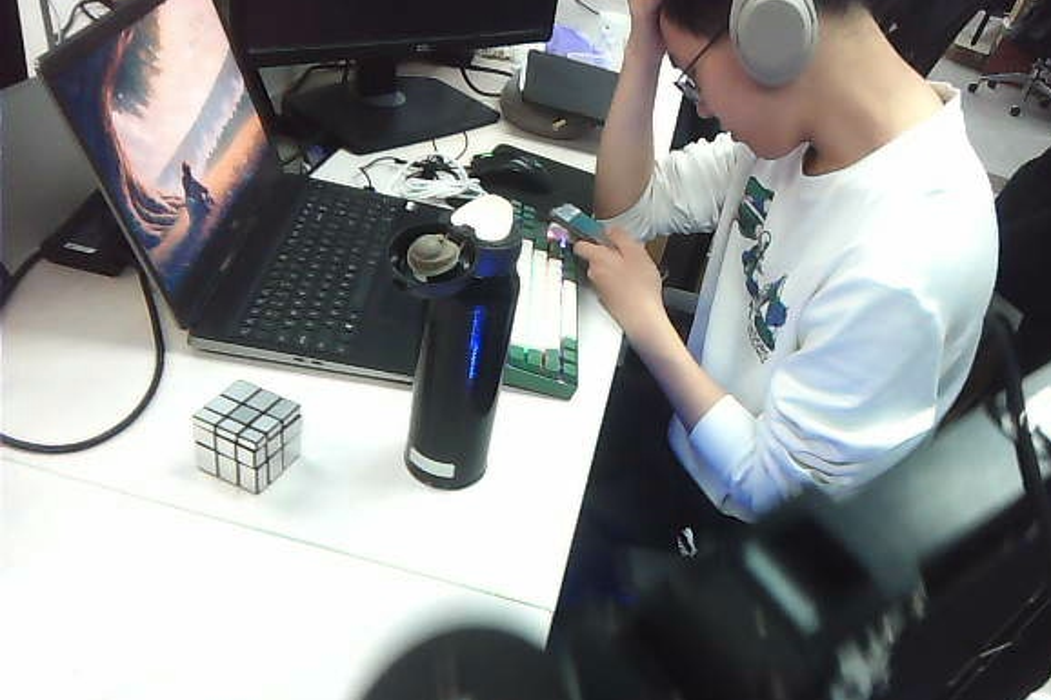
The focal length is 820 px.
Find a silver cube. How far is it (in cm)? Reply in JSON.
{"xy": [246, 435], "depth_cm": 64.1}
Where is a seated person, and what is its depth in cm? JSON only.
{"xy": [819, 295], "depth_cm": 84.3}
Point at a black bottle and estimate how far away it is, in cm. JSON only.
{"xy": [459, 359], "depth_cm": 65.0}
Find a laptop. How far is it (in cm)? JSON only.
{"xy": [257, 204], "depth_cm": 97.4}
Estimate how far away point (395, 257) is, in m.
0.567
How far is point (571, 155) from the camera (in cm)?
136.5
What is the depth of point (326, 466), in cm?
71.8
